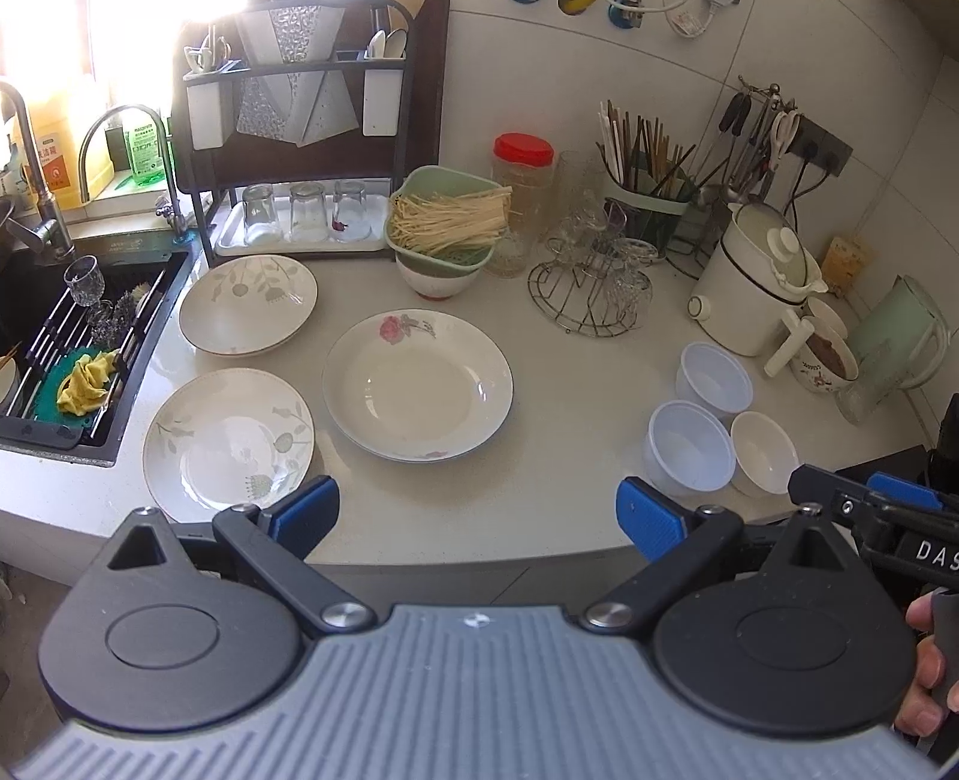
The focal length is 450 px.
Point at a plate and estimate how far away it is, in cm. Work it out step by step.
Pixel: (418, 386)
Endpoints: (322, 385), (512, 385)
Size in the image = 512 − 322 = 190 px
True size ≈ 20.2 cm
Distance from the camera = focal length × true size / size in the image = 450 × 20.2 / 190 = 47.8 cm
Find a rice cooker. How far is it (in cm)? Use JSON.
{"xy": [760, 275], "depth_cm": 54.3}
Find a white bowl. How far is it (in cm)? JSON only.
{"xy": [687, 448], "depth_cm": 49.8}
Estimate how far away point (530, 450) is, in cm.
47.7
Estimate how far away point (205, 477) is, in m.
0.381
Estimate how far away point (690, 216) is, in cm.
77.0
